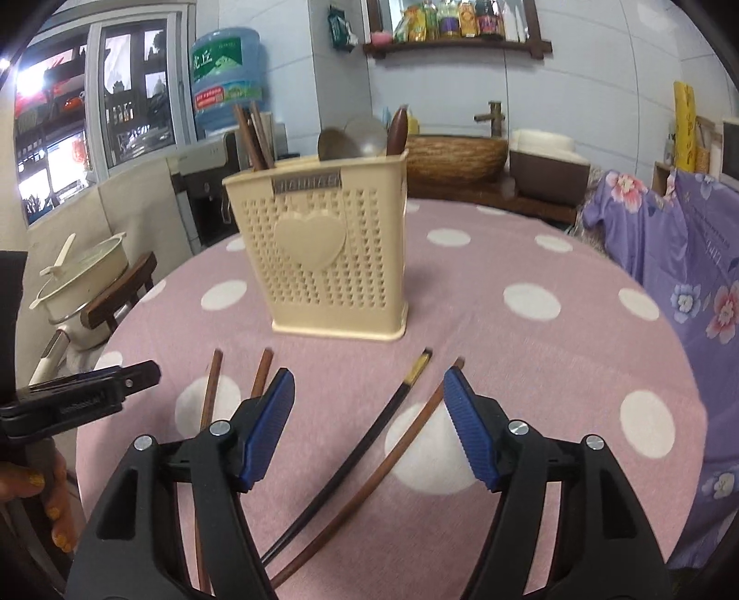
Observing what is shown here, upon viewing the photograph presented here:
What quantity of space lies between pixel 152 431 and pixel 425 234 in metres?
0.452

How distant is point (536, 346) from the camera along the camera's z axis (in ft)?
0.729

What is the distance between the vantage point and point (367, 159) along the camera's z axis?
0.535 feet

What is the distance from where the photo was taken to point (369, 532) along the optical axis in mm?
118

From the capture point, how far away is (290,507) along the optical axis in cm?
13.2

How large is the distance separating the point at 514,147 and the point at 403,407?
69.1 centimetres

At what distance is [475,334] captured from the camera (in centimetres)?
24.5

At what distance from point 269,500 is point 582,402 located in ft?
0.766

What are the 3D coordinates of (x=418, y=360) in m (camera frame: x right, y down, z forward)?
(0.040, 0.050, 0.222)

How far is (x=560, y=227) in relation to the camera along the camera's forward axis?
0.622 metres

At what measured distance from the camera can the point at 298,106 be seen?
0.799 m

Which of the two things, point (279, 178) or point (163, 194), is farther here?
point (163, 194)

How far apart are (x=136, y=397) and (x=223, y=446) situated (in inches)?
9.37

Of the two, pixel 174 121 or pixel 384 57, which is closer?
pixel 174 121

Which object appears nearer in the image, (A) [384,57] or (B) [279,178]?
(B) [279,178]

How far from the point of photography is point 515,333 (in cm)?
24.0

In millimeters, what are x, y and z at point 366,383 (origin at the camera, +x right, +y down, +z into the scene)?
(-1, 65, 213)
